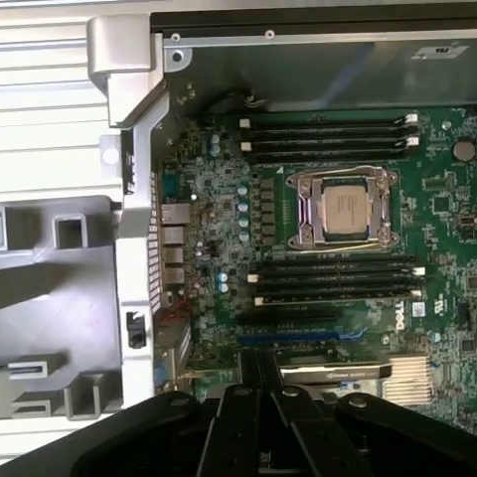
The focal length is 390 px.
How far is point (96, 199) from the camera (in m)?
0.374
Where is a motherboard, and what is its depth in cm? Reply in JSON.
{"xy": [331, 238], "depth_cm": 35.4}
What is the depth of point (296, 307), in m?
0.360
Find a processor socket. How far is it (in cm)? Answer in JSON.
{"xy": [342, 203], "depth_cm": 35.1}
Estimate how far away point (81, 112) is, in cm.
37.8
